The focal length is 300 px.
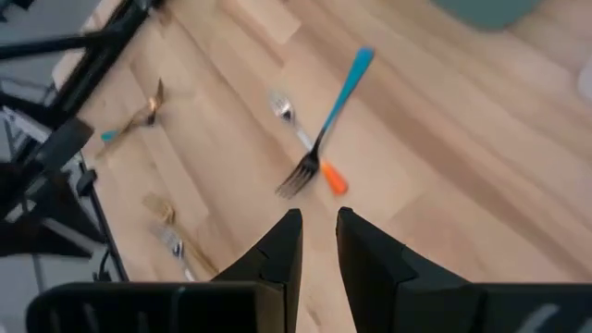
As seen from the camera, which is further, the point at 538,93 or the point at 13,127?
the point at 13,127

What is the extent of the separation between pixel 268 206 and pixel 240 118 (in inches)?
5.33

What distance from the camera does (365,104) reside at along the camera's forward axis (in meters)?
0.346

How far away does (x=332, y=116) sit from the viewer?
359mm

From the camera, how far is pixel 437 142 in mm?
304

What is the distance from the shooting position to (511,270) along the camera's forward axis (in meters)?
0.258

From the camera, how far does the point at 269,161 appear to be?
393mm

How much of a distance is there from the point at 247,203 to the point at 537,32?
0.360 m

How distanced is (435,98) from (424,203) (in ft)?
0.362

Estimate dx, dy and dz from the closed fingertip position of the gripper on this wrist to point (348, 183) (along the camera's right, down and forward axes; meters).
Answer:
(0.052, -0.001, 0.230)

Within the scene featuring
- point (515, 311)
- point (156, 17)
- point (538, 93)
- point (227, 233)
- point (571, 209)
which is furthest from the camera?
point (156, 17)

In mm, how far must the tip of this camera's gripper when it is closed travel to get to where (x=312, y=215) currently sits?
246

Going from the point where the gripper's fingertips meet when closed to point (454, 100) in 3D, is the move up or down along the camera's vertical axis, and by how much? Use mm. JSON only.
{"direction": "up", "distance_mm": 87}

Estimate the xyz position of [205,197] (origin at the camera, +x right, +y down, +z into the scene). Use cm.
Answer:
(-12.6, 4.3, 43.2)

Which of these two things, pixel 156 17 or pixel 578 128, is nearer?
pixel 578 128

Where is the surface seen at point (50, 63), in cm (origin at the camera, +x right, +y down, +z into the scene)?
(-57.7, -24.9, 70.5)

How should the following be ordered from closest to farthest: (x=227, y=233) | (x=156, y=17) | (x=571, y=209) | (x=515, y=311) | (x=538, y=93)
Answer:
1. (x=515, y=311)
2. (x=571, y=209)
3. (x=538, y=93)
4. (x=227, y=233)
5. (x=156, y=17)

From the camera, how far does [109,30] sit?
0.571 metres

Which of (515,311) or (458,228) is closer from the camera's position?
(515,311)

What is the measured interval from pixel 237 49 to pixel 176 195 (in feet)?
0.794

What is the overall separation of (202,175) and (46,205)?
0.673 feet

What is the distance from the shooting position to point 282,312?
60 mm

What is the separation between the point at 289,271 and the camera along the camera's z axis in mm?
66

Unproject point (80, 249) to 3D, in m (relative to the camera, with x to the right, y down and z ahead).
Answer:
(-0.202, 0.077, 0.281)

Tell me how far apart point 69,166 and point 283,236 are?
2.295ft

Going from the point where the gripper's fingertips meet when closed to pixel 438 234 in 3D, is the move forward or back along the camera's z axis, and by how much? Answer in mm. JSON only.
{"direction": "forward", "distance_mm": 180}

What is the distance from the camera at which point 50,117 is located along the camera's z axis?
2.002ft
